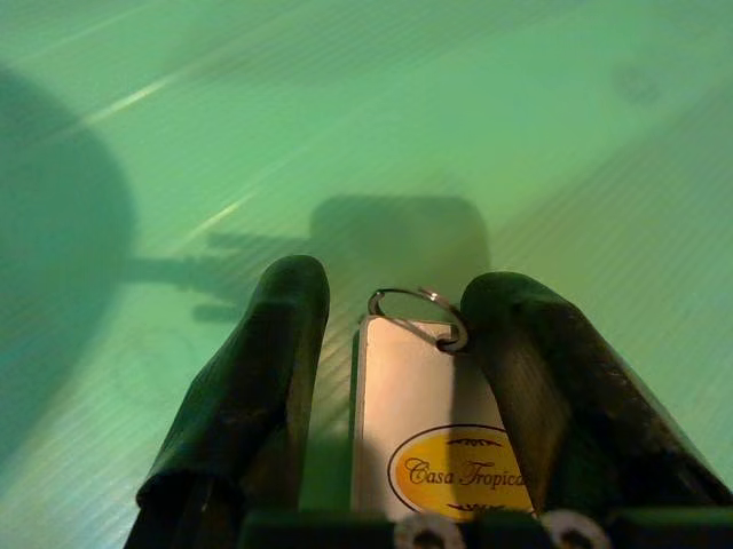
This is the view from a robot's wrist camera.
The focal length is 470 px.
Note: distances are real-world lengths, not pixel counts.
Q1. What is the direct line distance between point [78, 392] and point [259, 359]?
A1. 69 mm

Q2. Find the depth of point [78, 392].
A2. 107 mm

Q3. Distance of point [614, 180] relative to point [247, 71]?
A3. 124 mm

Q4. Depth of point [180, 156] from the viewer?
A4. 136 mm

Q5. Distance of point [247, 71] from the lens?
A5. 151 mm

